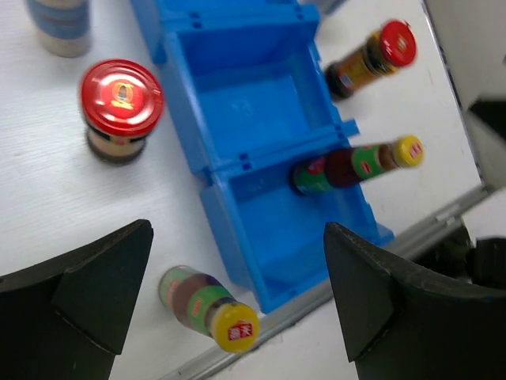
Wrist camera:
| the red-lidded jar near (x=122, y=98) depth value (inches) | 9.9 |
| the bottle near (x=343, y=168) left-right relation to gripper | right |
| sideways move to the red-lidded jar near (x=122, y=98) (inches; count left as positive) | 3.8 |
